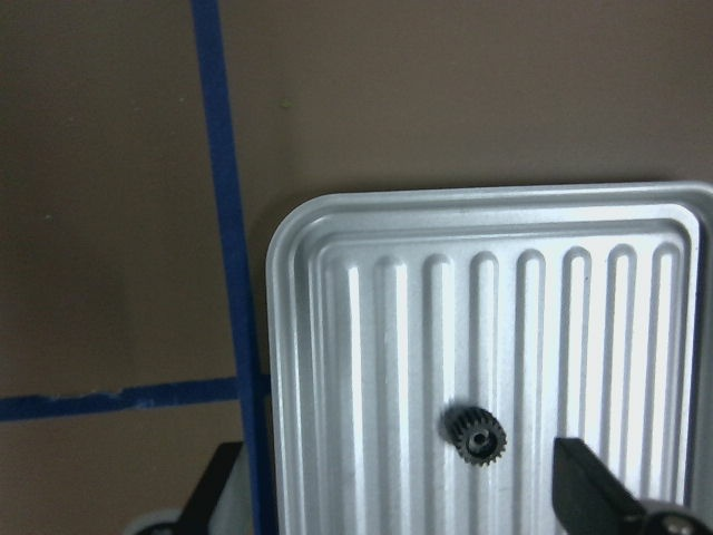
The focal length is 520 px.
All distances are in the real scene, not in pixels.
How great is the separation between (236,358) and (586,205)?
6.34 inches

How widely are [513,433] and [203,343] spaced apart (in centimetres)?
14.0

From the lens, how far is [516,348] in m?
0.225

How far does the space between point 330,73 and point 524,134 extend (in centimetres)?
8.4

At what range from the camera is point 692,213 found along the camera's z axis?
0.224 meters

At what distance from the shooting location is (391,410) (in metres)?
0.225

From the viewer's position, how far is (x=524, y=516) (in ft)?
0.775

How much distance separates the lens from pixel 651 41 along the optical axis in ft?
0.708

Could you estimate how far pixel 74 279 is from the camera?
0.207 meters

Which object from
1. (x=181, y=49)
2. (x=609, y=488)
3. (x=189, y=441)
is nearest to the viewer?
(x=609, y=488)

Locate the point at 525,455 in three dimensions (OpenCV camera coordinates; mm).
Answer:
(75, 84, 233)

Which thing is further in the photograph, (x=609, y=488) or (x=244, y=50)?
(x=244, y=50)

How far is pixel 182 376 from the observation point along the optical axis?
8.50 inches

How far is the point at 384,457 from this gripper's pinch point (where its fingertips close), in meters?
0.072

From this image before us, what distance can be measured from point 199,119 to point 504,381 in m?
0.168

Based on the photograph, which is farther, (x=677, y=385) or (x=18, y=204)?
(x=677, y=385)

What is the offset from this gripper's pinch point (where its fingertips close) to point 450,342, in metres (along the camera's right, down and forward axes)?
(0.028, -0.025, 0.063)

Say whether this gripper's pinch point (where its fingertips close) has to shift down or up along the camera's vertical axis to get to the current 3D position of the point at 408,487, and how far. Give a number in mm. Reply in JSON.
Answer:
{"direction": "down", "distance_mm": 40}

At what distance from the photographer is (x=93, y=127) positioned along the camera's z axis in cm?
20.0

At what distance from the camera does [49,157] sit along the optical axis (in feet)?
0.657

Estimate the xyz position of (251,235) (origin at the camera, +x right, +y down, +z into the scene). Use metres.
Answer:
(-0.044, -0.013, 0.211)

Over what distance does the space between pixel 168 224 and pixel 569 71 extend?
176 millimetres

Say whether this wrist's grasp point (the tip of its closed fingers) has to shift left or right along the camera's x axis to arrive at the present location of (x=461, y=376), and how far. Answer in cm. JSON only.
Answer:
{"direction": "right", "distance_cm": 3.3}

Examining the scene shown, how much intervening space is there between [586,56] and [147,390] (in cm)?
22.9

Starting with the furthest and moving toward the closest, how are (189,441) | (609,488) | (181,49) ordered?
1. (189,441)
2. (181,49)
3. (609,488)

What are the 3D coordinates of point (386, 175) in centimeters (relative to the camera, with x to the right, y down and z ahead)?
(1.1, -3.8, 21.3)
